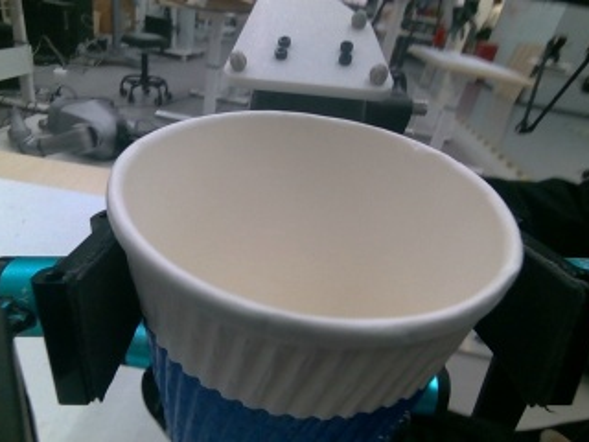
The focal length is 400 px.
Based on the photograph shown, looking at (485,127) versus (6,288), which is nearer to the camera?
(6,288)

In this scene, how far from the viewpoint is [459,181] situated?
0.090m

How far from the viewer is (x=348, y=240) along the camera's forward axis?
11.0cm

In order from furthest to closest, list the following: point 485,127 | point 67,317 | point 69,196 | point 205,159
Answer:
1. point 485,127
2. point 69,196
3. point 205,159
4. point 67,317

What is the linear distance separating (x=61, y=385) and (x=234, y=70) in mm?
99

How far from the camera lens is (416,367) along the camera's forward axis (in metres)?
0.062

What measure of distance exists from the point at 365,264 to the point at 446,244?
0.024 metres

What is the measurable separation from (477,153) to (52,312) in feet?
9.499

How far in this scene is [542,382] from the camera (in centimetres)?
7.5

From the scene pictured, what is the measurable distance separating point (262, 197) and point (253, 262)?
0.019 meters

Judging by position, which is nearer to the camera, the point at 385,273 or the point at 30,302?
the point at 30,302

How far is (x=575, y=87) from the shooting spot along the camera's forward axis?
6.911 feet

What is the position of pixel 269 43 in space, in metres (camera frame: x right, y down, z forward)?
(-0.009, -0.060, 0.134)

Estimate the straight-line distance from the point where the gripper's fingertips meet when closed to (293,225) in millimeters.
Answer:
6

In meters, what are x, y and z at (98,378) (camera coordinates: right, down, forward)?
(-0.037, 0.029, 0.071)

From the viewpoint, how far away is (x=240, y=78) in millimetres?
125

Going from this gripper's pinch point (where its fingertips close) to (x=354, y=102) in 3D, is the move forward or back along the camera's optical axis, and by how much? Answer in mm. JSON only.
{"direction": "forward", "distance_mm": 21}

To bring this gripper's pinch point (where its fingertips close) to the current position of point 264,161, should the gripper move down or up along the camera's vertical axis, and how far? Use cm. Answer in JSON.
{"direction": "up", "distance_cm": 2.3}

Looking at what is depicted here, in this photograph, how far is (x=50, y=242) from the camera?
39.0 cm

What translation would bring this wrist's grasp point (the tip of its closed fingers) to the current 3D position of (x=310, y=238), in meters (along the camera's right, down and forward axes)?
(0.004, -0.003, 0.000)

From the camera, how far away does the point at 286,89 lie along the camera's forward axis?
125 millimetres

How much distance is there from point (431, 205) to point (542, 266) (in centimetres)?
2.5

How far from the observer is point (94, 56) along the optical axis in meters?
3.322

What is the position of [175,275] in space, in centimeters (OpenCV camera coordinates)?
(-1.7, 0.8, 5.6)

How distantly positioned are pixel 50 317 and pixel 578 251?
1.373ft

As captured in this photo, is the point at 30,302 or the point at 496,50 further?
the point at 496,50

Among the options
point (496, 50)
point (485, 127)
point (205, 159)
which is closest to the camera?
point (205, 159)
